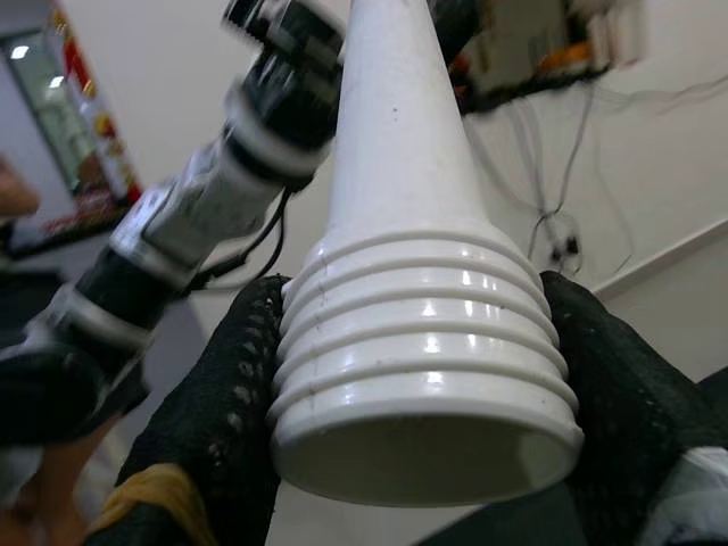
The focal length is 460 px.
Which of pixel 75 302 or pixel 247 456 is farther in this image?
pixel 75 302

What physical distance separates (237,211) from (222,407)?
20.4cm

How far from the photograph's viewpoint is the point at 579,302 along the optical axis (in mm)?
79

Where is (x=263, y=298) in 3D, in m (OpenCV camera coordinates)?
(-0.017, 0.006, 0.083)

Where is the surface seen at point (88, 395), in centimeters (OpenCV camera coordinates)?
(-16.3, 7.7, 27.6)

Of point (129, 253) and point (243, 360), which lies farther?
point (129, 253)

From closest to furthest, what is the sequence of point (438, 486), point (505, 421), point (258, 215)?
point (505, 421)
point (438, 486)
point (258, 215)

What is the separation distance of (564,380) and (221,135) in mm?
214

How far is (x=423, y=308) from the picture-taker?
0.197 feet

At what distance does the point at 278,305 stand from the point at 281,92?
0.15 m

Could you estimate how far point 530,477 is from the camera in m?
0.07

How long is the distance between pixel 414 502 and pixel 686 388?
4.5cm

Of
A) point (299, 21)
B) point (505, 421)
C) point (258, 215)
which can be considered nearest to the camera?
point (505, 421)

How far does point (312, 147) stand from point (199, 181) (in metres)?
0.07

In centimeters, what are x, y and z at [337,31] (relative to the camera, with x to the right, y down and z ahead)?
(-0.9, -9.9, 19.2)

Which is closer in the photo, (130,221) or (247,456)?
(247,456)

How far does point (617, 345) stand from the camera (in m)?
0.07

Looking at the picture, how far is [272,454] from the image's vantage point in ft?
0.22

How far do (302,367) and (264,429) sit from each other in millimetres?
11

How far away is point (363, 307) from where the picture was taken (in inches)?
2.46

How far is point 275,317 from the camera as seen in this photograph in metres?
0.08

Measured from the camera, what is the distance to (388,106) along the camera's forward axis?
0.09 metres

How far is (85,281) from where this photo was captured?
0.901ft
